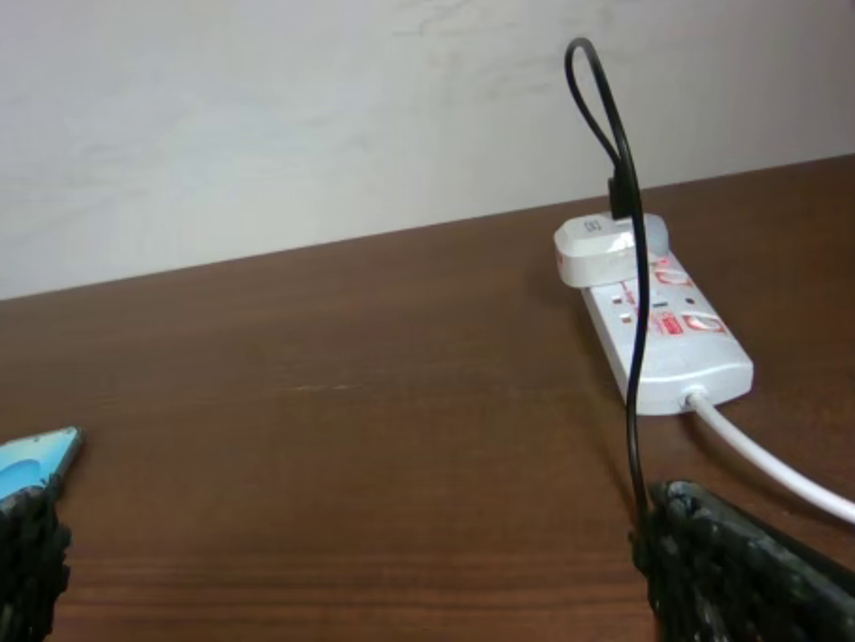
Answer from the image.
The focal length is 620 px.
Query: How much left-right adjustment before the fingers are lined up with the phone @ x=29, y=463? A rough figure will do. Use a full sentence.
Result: The TCP must translate sideways to align with the phone @ x=29, y=463, by 22 centimeters to the left.
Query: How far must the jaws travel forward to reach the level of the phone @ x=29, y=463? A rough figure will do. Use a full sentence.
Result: Measured along the approach axis, the fingertips are short of the phone @ x=29, y=463 by 26 centimeters.
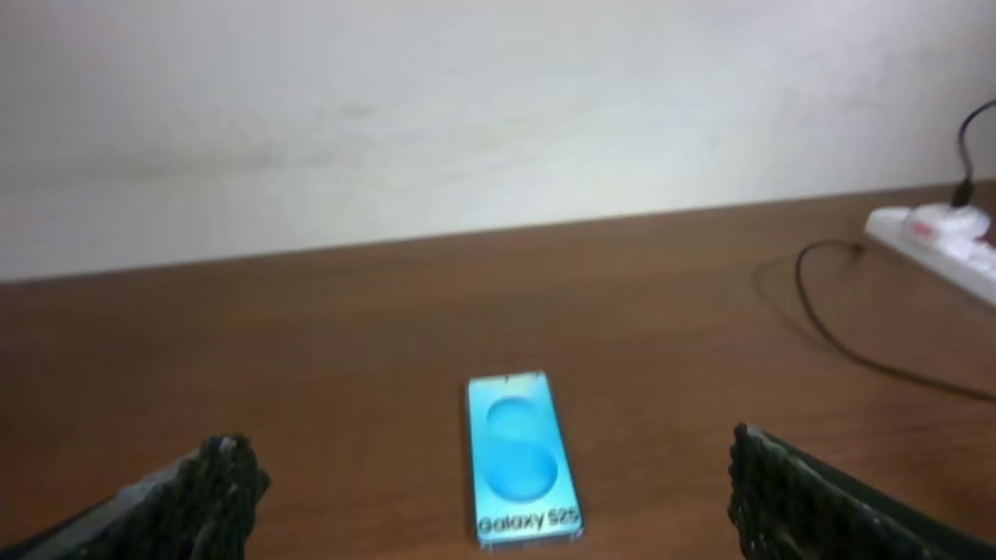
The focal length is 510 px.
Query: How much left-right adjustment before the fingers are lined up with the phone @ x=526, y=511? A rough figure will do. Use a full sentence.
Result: The TCP must translate sideways to align with the phone, by 2 centimeters to the right.
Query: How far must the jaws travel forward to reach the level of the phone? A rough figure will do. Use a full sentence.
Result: Measured along the approach axis, the fingertips are short of the phone by 15 centimeters.
